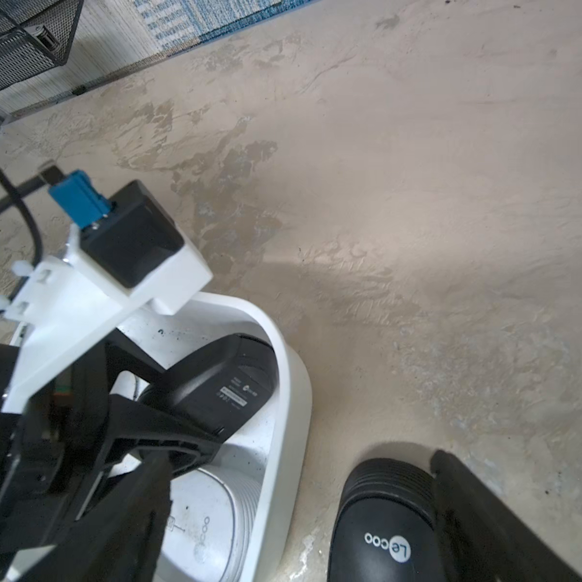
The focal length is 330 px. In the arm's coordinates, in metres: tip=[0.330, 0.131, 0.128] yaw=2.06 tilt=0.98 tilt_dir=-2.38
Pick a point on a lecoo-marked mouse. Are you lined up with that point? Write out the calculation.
Lecoo-marked mouse: pixel (385, 519)
Going straight down, the gripper lands at: (368, 470)
Error right in the image ≈ 0.008 m
Error up in the image ≈ -0.019 m
Image right, in the arm's axes = (cos(yaw), sin(yaw)) = (cos(2.06), sin(2.06)) = (-0.470, 0.883)
Image up, in the arm's axes = (-sin(yaw), cos(yaw)) = (-0.883, -0.470)
Move = error right · image right + error up · image up = 0.008 · (-0.470, 0.883) + (-0.019) · (-0.883, -0.470) = (0.013, 0.016) m
Goal = tip + move = (0.330, 0.131) + (0.013, 0.016) = (0.343, 0.147) m
Distance to move = √(0.013² + 0.016²) = 0.021 m
Lined up (within 0.02 m)? 0.021 ≥ 0.02, so no
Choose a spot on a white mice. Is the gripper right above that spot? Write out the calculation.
White mice: pixel (214, 504)
Going straight down, the gripper lands at: (368, 470)
Error right in the image ≈ -0.087 m
Error up in the image ≈ -0.017 m
Image right, in the arm's axes = (cos(yaw), sin(yaw)) = (cos(2.06), sin(2.06)) = (-0.470, 0.883)
Image up, in the arm's axes = (-sin(yaw), cos(yaw)) = (-0.883, -0.470)
Move = error right · image right + error up · image up = -0.087 · (-0.470, 0.883) + (-0.017) · (-0.883, -0.470) = (0.056, -0.069) m
Goal = tip + move = (0.330, 0.131) + (0.056, -0.069) = (0.386, 0.062) m
Distance to move = √(0.056² + (-0.069)²) = 0.089 m
Lined up (within 0.02 m)? 0.089 ≥ 0.02, so no
